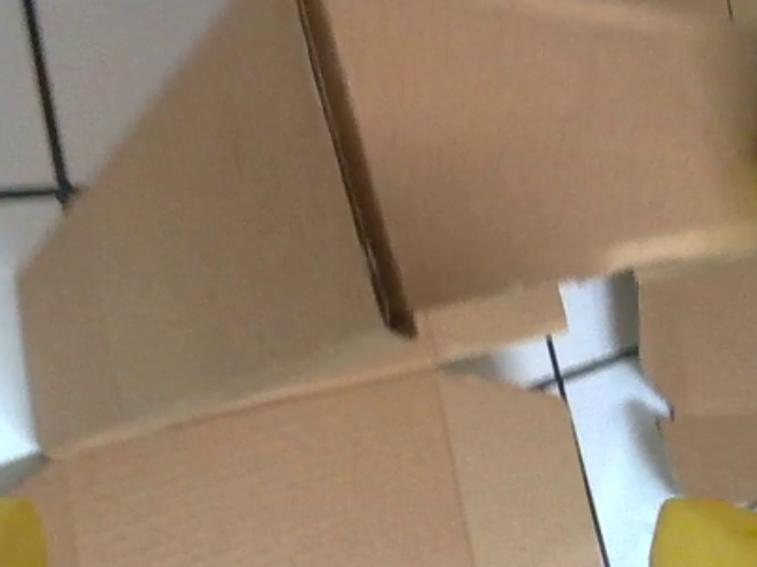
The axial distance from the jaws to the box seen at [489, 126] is 1.4 in.
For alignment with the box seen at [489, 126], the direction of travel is right.
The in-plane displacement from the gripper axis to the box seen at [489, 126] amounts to 0.8 in right and 1.7 in up.
